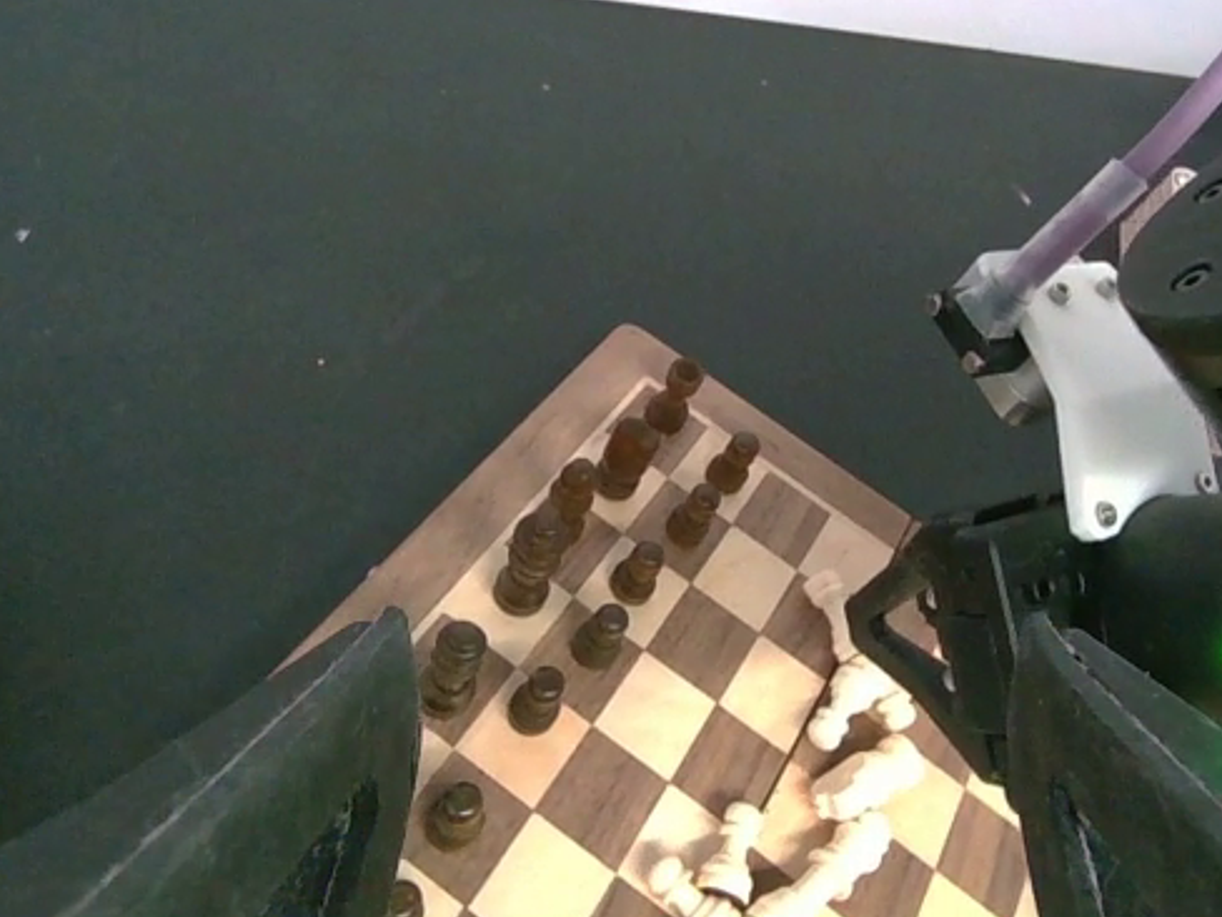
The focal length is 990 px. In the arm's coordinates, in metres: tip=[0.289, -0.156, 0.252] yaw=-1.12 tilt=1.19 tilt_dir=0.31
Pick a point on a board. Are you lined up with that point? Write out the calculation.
Board: at (689, 727)
Going straight down, the gripper lands: below the picture
Gap right in the picture ~ 0.068 m
Gap up in the picture ~ 0.075 m
Picture right, in the arm's axes = (cos(yaw), sin(yaw)) = (cos(-1.12), sin(-1.12)) = (0.436, -0.900)
Picture up, in the arm's axes = (-sin(yaw), cos(yaw)) = (0.900, 0.436)
Move = gap right * picture right + gap up * picture up = 0.068 * (0.436, -0.900) + 0.075 * (0.900, 0.436) = (0.097, -0.029) m
Goal = tip + move = (0.289, -0.156) + (0.097, -0.029) = (0.386, -0.185) m
Distance to move = sqrt(0.097**2 + (-0.029)**2) = 0.101 m
Lined up (within 0.02 m)? 0.101 >= 0.02, so no
